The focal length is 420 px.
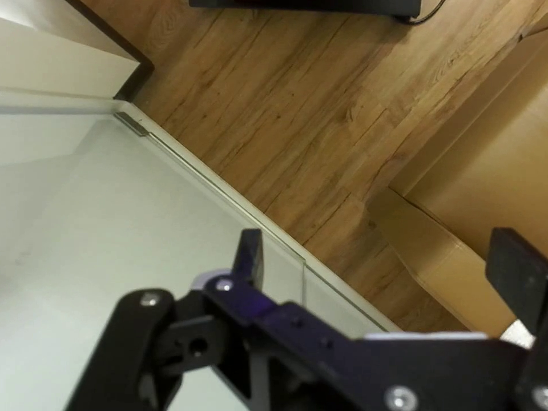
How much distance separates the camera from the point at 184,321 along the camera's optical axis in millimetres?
112

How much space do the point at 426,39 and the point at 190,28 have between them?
2.476ft

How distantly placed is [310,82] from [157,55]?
49.8 cm

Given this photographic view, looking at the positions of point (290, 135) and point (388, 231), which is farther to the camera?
point (290, 135)

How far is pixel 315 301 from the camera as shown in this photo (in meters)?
1.256

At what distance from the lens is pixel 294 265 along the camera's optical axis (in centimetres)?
139.0

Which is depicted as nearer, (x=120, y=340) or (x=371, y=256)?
(x=120, y=340)

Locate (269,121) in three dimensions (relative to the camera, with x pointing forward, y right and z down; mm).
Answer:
(1404, -15, -280)

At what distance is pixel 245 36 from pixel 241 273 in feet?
4.418

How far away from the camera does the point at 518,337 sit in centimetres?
68.8

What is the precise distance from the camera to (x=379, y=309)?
4.982ft

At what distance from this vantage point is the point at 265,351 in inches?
3.62

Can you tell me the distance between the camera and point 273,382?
3.95 inches

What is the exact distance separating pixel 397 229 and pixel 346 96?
576 millimetres

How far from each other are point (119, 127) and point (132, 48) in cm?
25.2

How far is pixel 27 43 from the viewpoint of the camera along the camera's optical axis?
77.7 cm

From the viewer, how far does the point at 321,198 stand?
4.761 ft

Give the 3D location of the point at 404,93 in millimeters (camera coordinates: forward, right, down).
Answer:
(1363, 432, -372)

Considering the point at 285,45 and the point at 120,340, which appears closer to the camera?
the point at 120,340

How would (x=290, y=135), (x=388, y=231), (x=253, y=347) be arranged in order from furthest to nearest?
(x=290, y=135)
(x=388, y=231)
(x=253, y=347)

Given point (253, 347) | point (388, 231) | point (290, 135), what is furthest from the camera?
point (290, 135)

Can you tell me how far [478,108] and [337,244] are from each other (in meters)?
0.645

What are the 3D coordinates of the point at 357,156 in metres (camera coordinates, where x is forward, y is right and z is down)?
(1.414, 0.286, -0.167)
